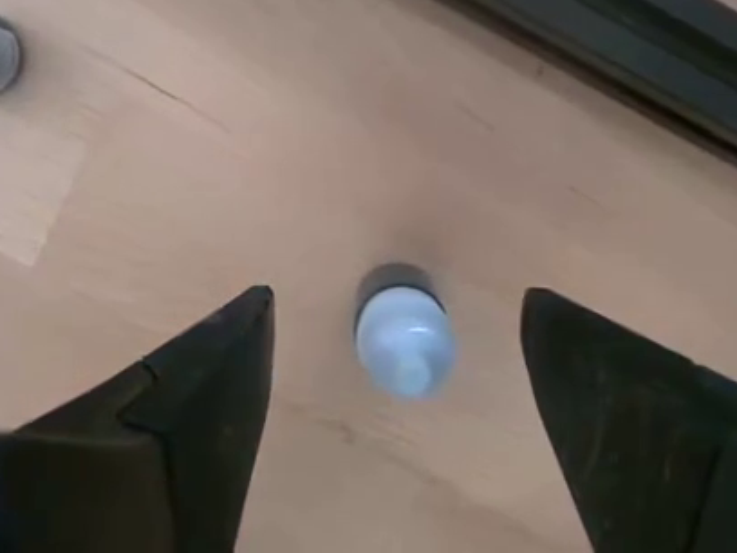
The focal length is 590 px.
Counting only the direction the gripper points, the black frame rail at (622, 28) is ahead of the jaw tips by 3 centimetres.
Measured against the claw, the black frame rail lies right.
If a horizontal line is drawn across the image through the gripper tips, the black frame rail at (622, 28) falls above it.
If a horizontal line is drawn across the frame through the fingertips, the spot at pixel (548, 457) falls below it.
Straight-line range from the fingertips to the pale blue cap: 1 centimetre.
